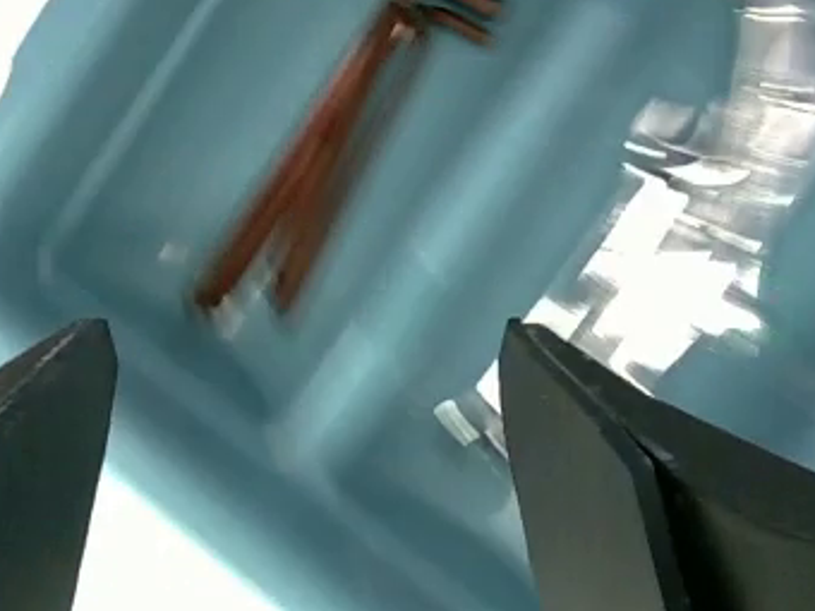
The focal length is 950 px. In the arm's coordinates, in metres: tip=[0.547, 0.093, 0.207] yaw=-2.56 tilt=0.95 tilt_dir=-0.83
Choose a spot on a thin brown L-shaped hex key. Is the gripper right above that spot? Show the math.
Thin brown L-shaped hex key: pixel (300, 200)
Spot straight below the gripper: (409, 312)
Error right in the image ≈ -0.046 m
Error up in the image ≈ 0.039 m
Image right, in the arm's axes = (cos(yaw), sin(yaw)) = (cos(-2.56), sin(-2.56)) = (-0.836, -0.549)
Image up, in the arm's axes = (-sin(yaw), cos(yaw)) = (0.549, -0.836)
Move = error right × image right + error up × image up = -0.046 × (-0.836, -0.549) + 0.039 × (0.549, -0.836) = (0.060, -0.007) m
Goal = tip + move = (0.547, 0.093) + (0.060, -0.007) = (0.607, 0.086) m
Length of the move = √(0.060² + (-0.007)²) = 0.060 m
Lined up (within 0.02 m)? 0.060 ≥ 0.02, so no
